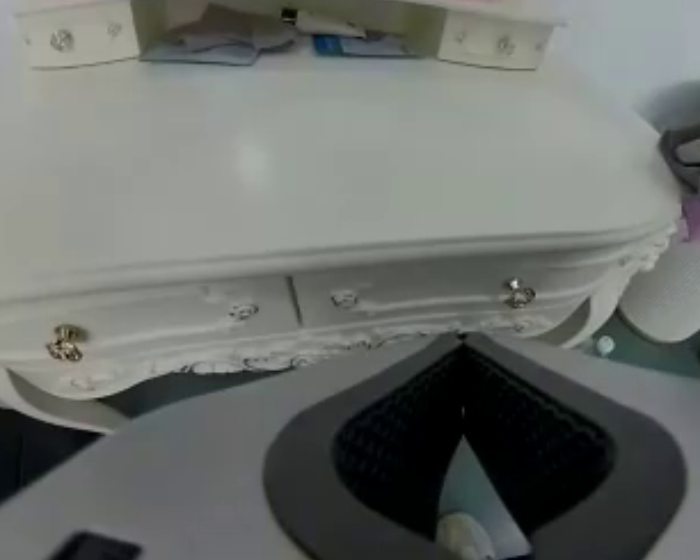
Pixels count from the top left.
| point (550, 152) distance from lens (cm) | 28.8 |
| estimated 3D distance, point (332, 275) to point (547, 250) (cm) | 17.2 |
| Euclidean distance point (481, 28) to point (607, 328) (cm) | 107.0 |
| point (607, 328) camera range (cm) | 97.4 |
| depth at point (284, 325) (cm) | 34.2 |
